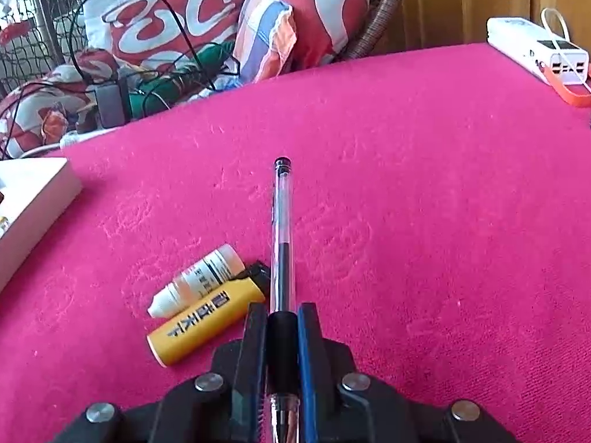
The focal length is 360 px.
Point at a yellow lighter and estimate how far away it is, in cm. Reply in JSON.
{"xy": [204, 321], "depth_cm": 17.9}
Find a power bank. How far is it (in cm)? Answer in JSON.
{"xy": [537, 51], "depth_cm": 28.5}
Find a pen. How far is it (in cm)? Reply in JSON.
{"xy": [283, 268], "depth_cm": 13.6}
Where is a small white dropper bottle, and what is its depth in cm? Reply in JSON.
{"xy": [198, 280], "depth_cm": 19.4}
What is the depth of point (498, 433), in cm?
5.4
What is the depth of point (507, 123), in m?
0.257
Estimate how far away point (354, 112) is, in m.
0.321
